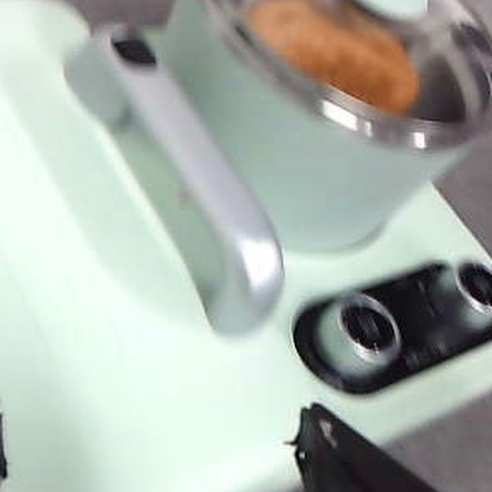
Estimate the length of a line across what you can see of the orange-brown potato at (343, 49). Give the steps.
Actual size ≈ 8.8 cm
Opposite edges: (256, 2), (419, 90)
Size in pixels = √((419 − 256)² + (90 − 2)²) = 185 px
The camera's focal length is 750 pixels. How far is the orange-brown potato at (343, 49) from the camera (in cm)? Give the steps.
Distance from the camera = focal length × actual size ÷ size in pixels = 750 × 8.8 ÷ 185 = 35.7 cm
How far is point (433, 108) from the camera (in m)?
0.36
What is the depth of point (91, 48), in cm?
31.4
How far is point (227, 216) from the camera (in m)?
0.27
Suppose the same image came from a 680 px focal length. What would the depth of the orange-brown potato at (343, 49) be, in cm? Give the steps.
Distance from the camera = focal length × actual size ÷ size in pixels = 680 × 8.8 ÷ 185 = 32.3 cm
